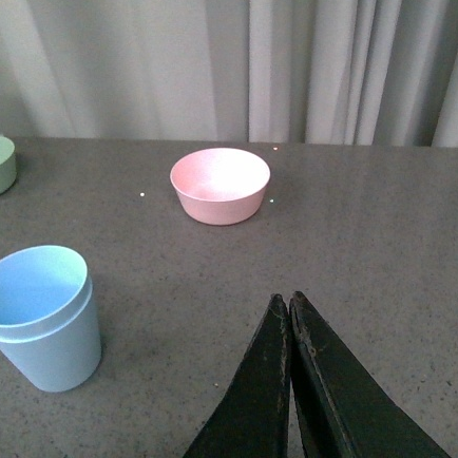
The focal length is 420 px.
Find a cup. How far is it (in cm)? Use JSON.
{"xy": [31, 302], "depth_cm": 33.0}
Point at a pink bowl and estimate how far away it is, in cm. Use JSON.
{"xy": [217, 183], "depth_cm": 57.1}
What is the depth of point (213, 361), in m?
0.353
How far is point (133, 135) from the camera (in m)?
0.717
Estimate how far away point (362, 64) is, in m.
0.593
